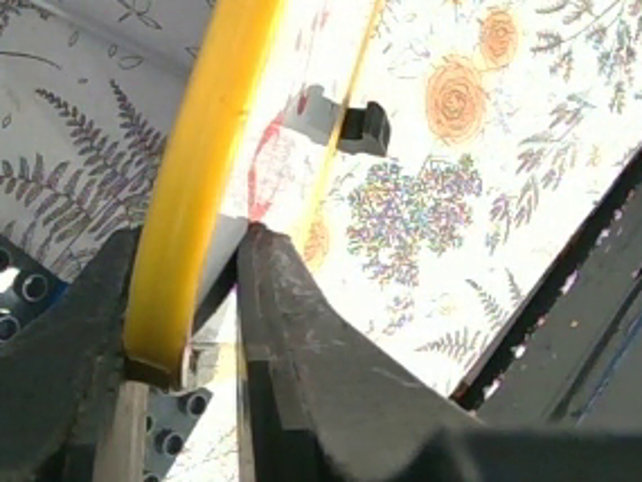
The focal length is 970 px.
Q: How far away from the viewer does the point at (460, 100) sit? A rough figure will do.
A: approx. 45 cm
Q: How far away from the viewer does the point at (118, 320) sit? A rough figure will do.
A: approx. 10 cm
Q: How far away from the viewer does the point at (275, 469) sit? A rough figure will do.
A: approx. 7 cm
Q: How far away from the viewer does the point at (253, 336) sit? A rough figure will do.
A: approx. 10 cm
